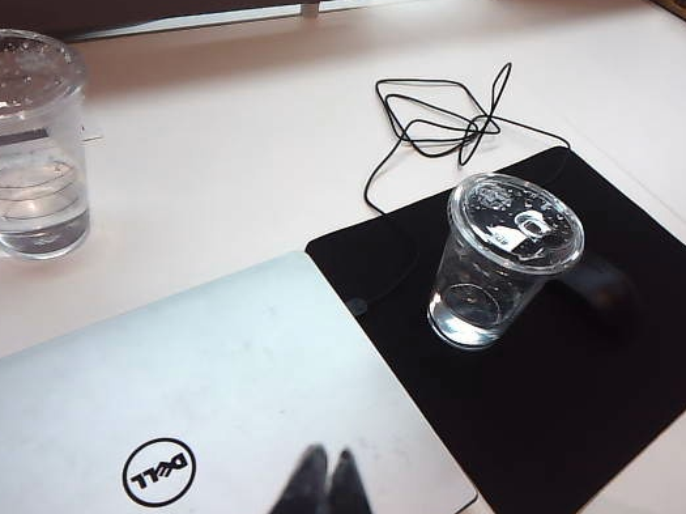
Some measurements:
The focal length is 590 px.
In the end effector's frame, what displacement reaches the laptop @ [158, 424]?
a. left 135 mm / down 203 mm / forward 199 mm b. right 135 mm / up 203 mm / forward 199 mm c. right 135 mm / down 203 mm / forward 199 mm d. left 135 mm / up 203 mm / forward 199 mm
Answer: a.
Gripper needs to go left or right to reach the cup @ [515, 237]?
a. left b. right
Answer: b.
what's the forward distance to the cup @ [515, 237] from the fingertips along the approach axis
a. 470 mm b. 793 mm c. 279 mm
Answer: c.
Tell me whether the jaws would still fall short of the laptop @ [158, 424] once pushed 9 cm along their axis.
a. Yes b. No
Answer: a.
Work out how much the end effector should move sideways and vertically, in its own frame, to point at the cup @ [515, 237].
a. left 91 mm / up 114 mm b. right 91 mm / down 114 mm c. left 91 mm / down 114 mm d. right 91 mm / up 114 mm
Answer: b.
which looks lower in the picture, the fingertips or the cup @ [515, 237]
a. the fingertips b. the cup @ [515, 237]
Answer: a.
